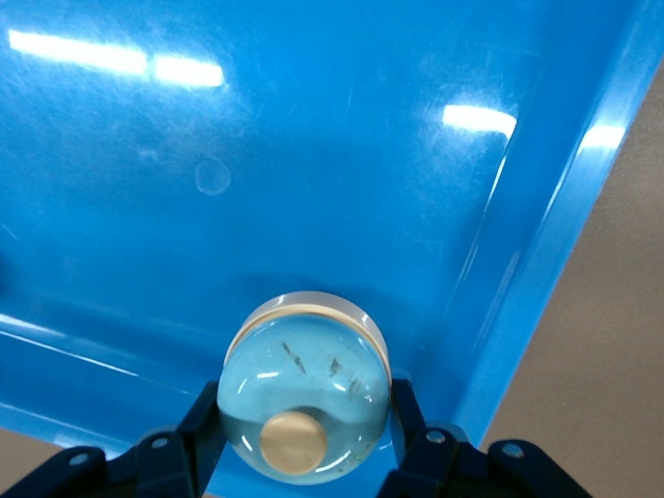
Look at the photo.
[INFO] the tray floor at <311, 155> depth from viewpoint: 0.166 meters.
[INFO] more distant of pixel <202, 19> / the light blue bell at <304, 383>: Pixel <202, 19>.
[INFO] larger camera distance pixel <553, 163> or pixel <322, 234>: Pixel <322, 234>.
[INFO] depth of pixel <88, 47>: 0.164 meters.
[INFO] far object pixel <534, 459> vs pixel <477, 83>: Pixel <477, 83>.
